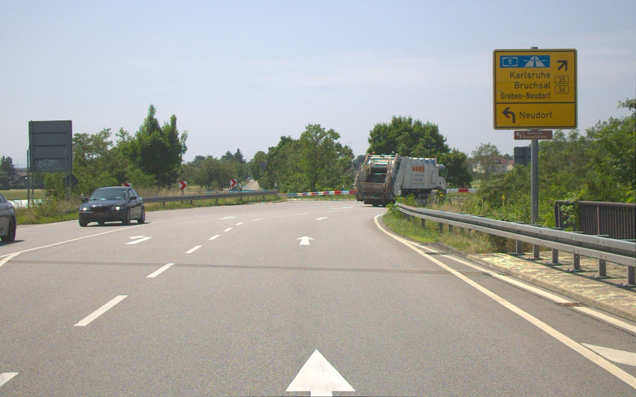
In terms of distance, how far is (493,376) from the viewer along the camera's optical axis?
871 cm

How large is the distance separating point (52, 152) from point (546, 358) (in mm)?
46026

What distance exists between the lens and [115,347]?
33.2 feet

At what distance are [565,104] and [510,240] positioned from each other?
139 inches

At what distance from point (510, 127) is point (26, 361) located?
654 inches

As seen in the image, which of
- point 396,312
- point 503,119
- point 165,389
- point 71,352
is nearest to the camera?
point 165,389

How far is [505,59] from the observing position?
2430cm

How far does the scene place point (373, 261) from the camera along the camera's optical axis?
21284 mm

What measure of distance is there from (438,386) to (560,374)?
45.0 inches

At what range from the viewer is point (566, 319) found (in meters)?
12.6

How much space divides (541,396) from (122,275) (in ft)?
35.8

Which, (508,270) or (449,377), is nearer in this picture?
(449,377)

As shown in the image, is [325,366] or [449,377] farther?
[325,366]

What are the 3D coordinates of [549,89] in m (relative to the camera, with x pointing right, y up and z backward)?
(4.99, 2.23, -24.23)

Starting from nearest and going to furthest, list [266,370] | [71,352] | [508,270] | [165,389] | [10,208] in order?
[165,389], [266,370], [71,352], [508,270], [10,208]

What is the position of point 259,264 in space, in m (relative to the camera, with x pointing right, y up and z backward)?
(-1.02, -1.25, -20.46)

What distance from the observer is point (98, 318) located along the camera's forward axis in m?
12.2

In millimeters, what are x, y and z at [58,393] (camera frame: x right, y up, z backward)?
(-1800, -1386, -7947)

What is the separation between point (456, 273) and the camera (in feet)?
61.0

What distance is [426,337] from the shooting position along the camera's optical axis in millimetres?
10893

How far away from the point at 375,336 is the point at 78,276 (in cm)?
775

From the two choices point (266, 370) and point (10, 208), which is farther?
point (10, 208)

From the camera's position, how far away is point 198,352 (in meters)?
9.84
